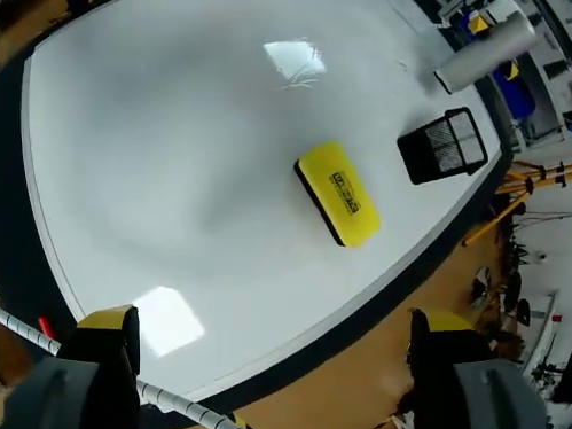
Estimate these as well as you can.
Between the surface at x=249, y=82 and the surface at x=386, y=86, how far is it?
212 mm.
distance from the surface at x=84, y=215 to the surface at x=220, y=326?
189 mm.
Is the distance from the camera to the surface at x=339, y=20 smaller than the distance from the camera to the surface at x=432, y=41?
Yes.
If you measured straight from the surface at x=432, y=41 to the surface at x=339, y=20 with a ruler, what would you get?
279 mm.
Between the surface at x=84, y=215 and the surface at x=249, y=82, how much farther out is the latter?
61 mm.
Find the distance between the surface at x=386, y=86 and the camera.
312 mm.
